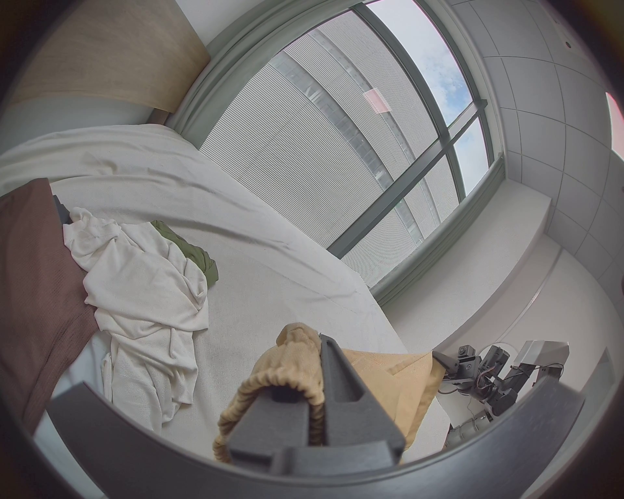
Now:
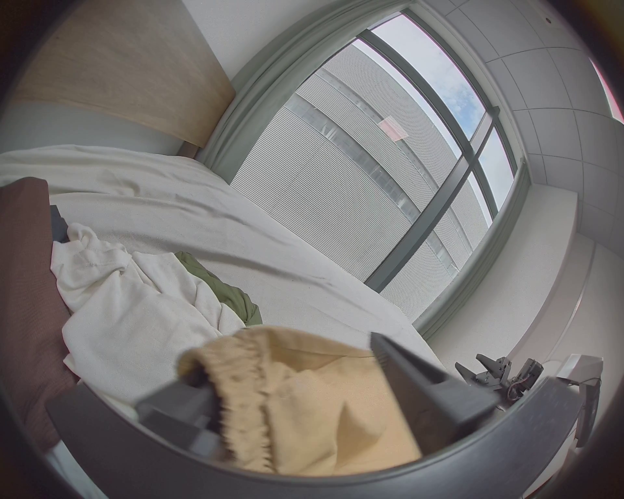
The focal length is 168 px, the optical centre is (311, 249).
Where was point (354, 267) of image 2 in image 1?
[320, 231]
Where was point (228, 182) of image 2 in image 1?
[198, 147]
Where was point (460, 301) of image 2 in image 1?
[417, 274]
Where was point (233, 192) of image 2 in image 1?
[202, 158]
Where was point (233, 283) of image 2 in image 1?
[196, 244]
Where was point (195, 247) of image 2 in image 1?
[166, 216]
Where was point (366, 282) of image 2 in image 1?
[330, 246]
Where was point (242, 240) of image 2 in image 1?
[207, 207]
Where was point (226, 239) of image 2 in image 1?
[192, 207]
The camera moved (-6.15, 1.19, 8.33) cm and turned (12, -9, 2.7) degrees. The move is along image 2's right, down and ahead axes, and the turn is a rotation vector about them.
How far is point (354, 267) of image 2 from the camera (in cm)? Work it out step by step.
Same point in image 1: (320, 231)
Lens distortion: small
Corrected for the turn = (320, 231) rotated by (-12, 9, -2.7) degrees = (347, 265)
Parallax in x = 347 - 354 = -7 px, too small to triangulate
Depth ~ 132.7 cm
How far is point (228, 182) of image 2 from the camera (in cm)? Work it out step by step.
Same point in image 1: (198, 147)
Lens distortion: too large to triangulate
Depth ~ 90.8 cm
